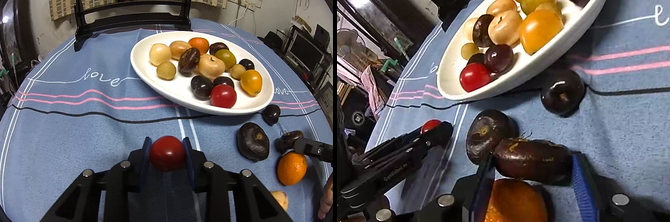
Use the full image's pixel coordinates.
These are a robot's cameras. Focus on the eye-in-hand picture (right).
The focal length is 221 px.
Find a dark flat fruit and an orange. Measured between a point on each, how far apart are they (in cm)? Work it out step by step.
Dark flat fruit: pixel (534, 160), depth ≈ 11.8 cm
Orange: pixel (514, 215), depth ≈ 10.6 cm
Offset across the image ≈ 2.9 cm
Depth offset = 11.8 - 10.6 = 1.2 cm
Distance = √(offset across the image² + depth offset²) = √(2.9² + 1.2²) = 3.1 cm
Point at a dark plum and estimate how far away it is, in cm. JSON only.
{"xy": [561, 92], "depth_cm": 14.8}
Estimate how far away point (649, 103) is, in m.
0.12
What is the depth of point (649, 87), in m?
0.13
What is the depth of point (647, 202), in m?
0.09
